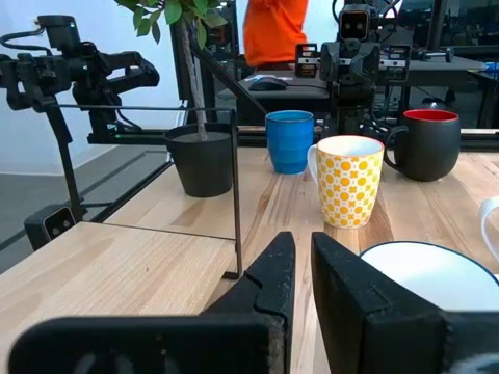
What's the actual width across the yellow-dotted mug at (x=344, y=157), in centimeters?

I'd put it at 7.8 cm.

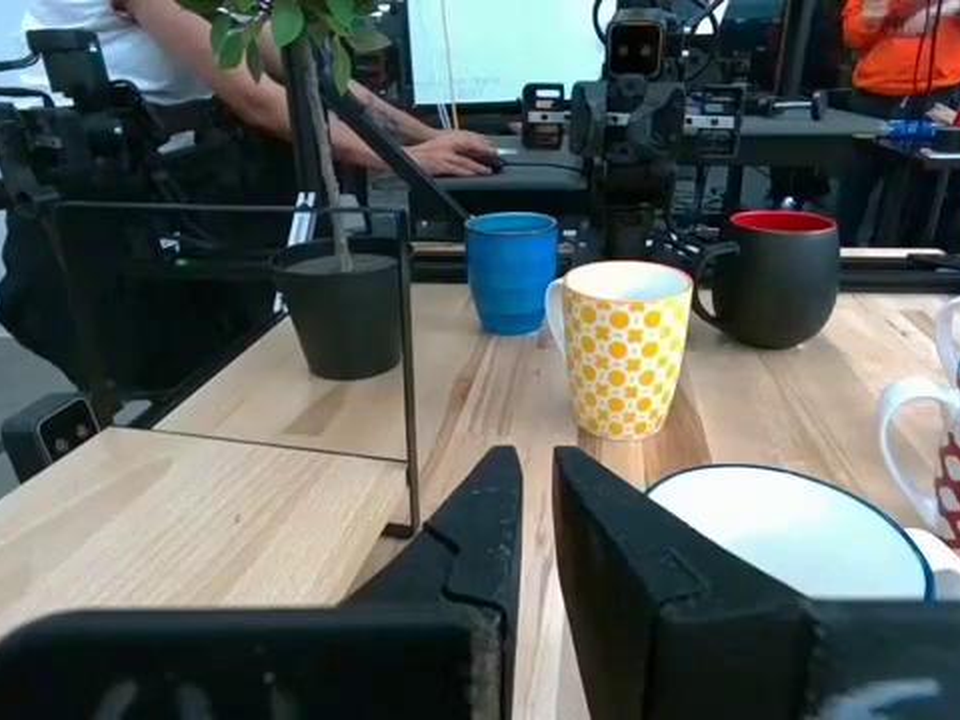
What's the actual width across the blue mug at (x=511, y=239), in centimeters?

I'd put it at 7.9 cm.

